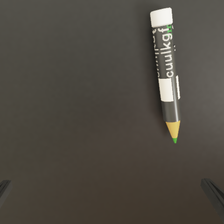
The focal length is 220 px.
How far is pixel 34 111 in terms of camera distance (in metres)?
0.23

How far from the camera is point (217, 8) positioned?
199 mm

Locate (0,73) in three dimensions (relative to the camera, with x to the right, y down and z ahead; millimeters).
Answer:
(-108, -38, 213)

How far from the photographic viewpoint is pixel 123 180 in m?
0.26

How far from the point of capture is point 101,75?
21.7 cm

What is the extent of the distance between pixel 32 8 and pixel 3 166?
169 mm

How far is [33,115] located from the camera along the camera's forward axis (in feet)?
0.75

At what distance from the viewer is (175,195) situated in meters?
0.27

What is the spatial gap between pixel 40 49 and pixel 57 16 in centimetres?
3.4

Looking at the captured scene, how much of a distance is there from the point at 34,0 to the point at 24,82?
75 mm

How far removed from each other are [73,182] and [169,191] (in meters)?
0.11

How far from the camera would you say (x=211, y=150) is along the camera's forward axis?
0.25 metres

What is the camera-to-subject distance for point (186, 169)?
25.4cm

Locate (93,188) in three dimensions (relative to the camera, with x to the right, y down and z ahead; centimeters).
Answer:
(-2.2, 8.9, 25.9)

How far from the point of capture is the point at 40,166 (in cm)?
24.8

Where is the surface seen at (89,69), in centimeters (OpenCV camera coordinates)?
(-2.2, -4.1, 21.4)
